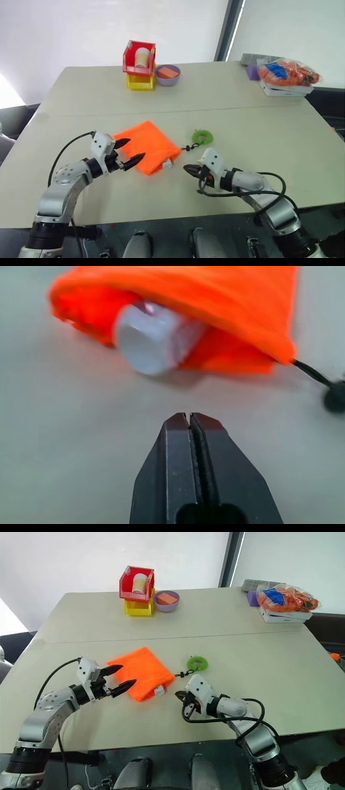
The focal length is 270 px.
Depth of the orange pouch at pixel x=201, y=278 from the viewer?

It's about 13.3 centimeters away.

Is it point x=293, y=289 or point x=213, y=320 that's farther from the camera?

The more distant is point x=293, y=289.

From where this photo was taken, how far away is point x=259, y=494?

Maybe 6.1 centimeters.

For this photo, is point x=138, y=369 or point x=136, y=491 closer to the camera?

It's point x=136, y=491.

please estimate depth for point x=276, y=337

The camera is 13.2 centimeters from point x=276, y=337.

